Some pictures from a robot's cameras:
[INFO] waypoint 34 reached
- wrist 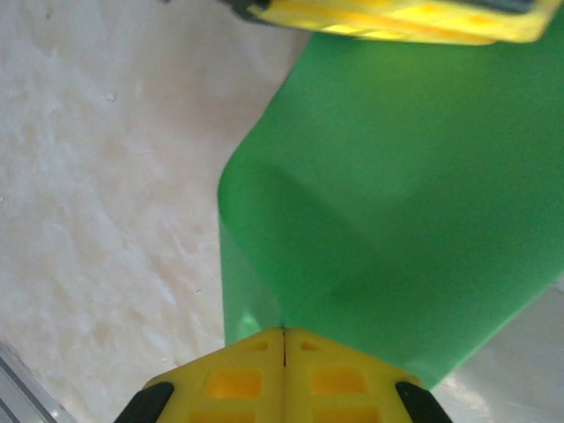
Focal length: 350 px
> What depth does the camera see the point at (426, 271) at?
10.4 cm
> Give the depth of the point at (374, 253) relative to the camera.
11.0 cm
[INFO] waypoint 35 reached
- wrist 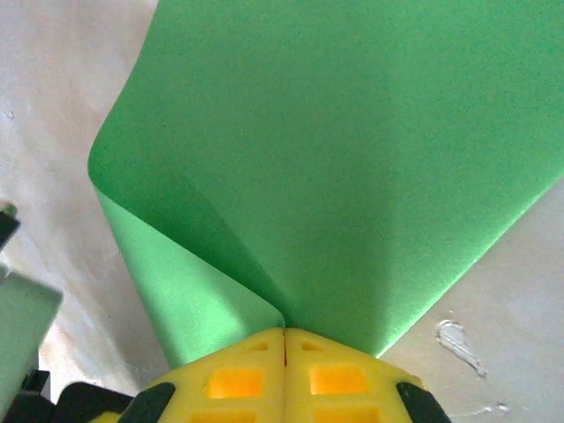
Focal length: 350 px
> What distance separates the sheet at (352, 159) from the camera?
7.2 cm
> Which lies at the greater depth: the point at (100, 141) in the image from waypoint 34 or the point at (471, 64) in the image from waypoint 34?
the point at (100, 141) in the image from waypoint 34
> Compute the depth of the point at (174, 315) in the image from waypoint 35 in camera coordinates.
11.4 cm
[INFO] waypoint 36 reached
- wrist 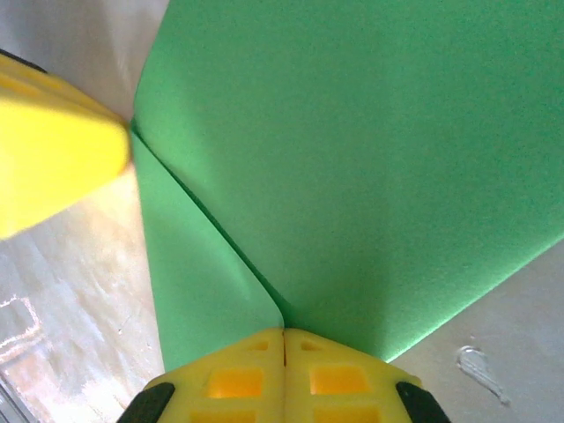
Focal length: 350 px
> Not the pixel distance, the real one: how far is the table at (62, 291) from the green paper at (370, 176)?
14.9 cm
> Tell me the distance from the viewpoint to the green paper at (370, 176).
7.2 cm
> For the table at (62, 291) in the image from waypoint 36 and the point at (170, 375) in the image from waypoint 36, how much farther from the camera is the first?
8.7 cm
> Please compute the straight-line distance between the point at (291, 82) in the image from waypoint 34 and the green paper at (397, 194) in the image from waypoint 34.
5.1 cm
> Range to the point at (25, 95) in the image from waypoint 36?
7.9 cm
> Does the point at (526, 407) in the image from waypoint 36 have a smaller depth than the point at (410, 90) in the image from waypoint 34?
yes
